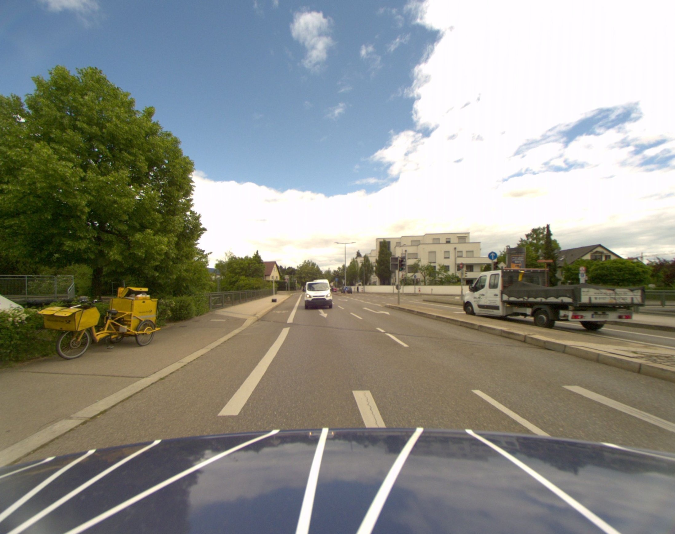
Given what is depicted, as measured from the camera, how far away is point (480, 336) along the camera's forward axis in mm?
8819

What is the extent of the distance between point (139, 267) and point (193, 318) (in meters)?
4.60

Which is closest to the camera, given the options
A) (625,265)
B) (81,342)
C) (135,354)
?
(81,342)

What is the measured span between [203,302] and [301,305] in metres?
10.5

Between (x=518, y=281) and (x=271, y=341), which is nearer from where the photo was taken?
(x=271, y=341)

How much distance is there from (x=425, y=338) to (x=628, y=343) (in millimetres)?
5677

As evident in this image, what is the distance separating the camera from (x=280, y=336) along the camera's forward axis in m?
9.52

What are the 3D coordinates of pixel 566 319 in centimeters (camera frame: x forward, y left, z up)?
(891, -709, -164)

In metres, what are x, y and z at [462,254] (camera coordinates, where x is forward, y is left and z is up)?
(57.57, -24.80, 2.28)

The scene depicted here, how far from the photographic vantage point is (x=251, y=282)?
189ft

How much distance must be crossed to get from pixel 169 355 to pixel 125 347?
4.92ft

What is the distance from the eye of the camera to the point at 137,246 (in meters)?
7.49

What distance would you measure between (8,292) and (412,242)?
58.9 meters

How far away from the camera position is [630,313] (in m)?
7.59

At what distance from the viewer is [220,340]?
8.77 metres

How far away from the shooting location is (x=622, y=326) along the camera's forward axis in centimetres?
784

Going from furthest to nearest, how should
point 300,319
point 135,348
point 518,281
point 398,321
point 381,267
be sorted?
point 381,267 > point 300,319 > point 398,321 > point 518,281 > point 135,348

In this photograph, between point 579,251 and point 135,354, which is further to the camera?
point 579,251

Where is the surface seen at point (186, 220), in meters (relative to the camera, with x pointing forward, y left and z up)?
(10.50, 5.75, 1.74)

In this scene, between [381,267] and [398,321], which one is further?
[381,267]

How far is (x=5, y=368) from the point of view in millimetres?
4712

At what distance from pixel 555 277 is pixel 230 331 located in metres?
12.6

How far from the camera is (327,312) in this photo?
18499mm
